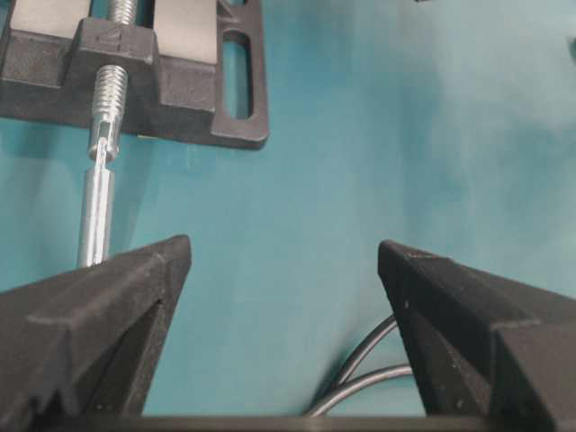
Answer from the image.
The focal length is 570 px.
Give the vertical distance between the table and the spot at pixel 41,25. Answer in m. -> 0.029
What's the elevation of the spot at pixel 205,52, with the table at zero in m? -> 0.028
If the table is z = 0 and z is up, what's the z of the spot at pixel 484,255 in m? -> 0.000
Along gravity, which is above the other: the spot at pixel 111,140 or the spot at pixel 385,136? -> spot at pixel 111,140
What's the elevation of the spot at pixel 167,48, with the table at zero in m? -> 0.028
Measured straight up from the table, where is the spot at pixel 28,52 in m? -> 0.028
